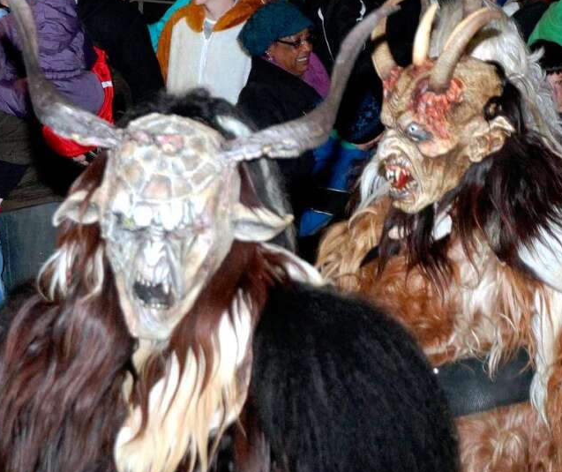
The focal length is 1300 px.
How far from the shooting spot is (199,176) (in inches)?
104

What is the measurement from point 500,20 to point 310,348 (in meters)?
1.58

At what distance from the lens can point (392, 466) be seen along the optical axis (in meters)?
2.67

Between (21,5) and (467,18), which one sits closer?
(21,5)

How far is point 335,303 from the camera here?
9.03 feet

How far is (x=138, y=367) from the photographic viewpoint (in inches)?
104

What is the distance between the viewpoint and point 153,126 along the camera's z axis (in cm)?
269

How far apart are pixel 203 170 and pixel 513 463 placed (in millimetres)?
1342

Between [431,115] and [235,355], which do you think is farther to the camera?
[431,115]

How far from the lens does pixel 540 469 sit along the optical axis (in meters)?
3.45

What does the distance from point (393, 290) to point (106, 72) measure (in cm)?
230

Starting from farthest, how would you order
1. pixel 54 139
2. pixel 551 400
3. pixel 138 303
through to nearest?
pixel 54 139, pixel 551 400, pixel 138 303

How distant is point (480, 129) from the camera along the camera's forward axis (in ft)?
11.7

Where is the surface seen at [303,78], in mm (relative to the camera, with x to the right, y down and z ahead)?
(108, -747, 6202)

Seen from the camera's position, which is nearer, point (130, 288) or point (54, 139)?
point (130, 288)

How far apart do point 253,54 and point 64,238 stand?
10.7 feet

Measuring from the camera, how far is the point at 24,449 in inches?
105

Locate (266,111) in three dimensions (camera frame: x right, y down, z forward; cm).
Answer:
(-6, -54, 573)

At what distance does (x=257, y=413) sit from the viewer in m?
2.65

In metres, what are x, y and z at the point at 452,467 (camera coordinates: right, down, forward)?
(0.37, 0.50, 2.83)

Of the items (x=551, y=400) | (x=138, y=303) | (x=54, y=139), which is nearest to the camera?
(x=138, y=303)

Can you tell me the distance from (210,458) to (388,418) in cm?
38

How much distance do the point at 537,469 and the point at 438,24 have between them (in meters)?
1.43
